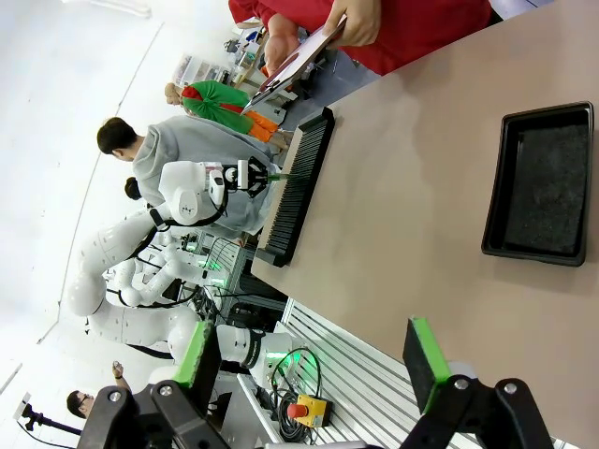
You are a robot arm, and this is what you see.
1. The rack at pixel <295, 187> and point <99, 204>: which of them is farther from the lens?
point <99, 204>
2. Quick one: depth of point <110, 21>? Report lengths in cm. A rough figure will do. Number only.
396
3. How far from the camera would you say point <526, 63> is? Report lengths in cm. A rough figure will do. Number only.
38
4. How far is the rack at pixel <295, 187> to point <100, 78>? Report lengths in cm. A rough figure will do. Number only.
489
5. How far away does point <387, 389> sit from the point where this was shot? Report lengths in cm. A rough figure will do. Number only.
66
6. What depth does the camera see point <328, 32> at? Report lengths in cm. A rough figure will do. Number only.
54
